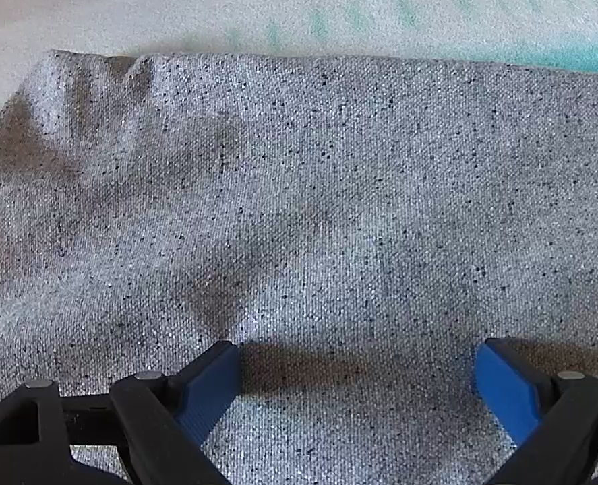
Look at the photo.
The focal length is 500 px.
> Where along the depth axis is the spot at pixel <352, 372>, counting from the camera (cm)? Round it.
13 centimetres.
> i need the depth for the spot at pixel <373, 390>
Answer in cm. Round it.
13 centimetres.
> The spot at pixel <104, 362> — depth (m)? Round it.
0.14 metres.
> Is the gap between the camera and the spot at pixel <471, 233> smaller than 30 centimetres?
Yes.
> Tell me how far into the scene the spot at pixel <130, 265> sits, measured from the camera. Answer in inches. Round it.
6 inches.
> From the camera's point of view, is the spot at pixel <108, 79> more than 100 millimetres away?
Yes.
